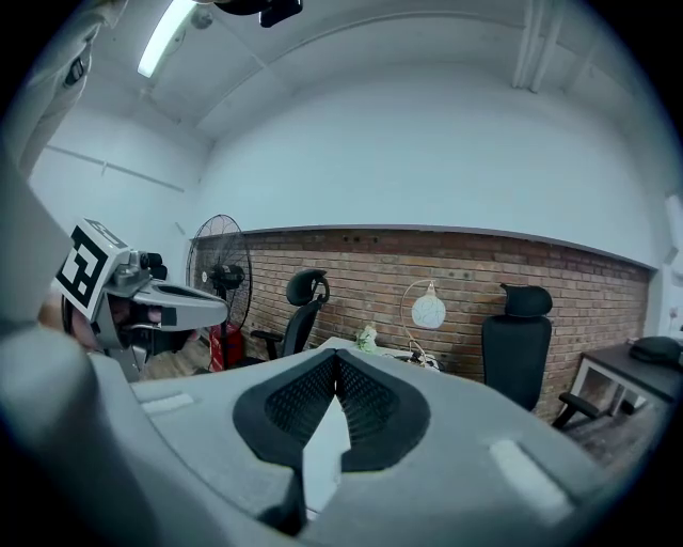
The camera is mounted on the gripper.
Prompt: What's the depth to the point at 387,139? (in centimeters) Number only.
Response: 82.5

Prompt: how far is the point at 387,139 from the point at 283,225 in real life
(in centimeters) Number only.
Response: 89.8

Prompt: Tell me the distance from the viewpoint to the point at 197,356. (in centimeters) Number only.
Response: 145.4

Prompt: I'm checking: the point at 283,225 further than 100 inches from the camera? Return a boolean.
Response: False

